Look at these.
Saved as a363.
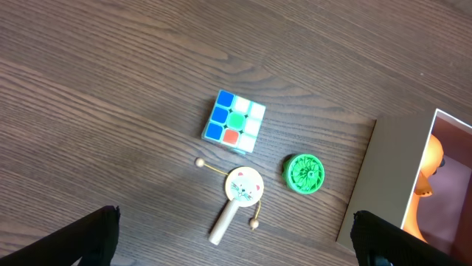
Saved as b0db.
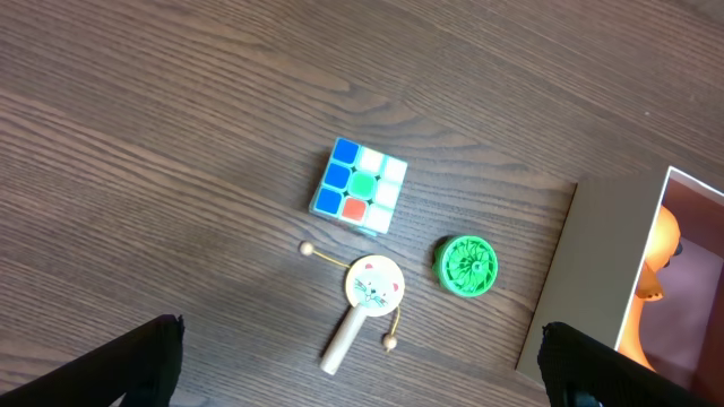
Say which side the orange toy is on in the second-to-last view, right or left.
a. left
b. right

b. right

